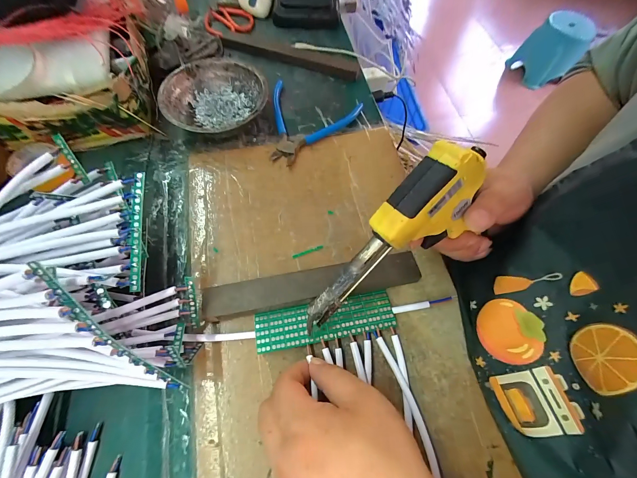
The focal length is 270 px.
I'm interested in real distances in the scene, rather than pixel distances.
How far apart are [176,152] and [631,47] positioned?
48.3 cm

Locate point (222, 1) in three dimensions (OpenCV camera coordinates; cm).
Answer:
(-15.9, -39.5, 45.3)

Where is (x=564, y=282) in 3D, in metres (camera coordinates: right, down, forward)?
(0.186, 0.033, 0.205)

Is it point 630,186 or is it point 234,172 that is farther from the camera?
point 234,172

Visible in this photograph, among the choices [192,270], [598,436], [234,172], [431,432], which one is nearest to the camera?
[598,436]

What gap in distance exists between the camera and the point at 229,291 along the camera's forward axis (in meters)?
0.253

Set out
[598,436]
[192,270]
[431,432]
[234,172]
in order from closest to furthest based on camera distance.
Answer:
1. [598,436]
2. [431,432]
3. [192,270]
4. [234,172]

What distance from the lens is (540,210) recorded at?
0.226 metres

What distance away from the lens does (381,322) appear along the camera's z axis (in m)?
0.254

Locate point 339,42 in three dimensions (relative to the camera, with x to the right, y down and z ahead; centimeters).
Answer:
(3.4, -31.2, 43.2)

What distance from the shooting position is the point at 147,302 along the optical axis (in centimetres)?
22.1

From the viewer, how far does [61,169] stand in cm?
21.9

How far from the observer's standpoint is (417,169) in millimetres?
197

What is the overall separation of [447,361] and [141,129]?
1.410 ft

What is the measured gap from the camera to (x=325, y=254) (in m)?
0.292

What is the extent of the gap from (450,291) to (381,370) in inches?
4.23

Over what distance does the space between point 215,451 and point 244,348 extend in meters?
0.078

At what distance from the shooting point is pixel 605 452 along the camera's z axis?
17.3 centimetres

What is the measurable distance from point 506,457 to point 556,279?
0.488ft

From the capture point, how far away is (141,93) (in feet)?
1.078

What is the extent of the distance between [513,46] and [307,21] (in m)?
2.371

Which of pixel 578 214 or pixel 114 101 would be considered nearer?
pixel 578 214
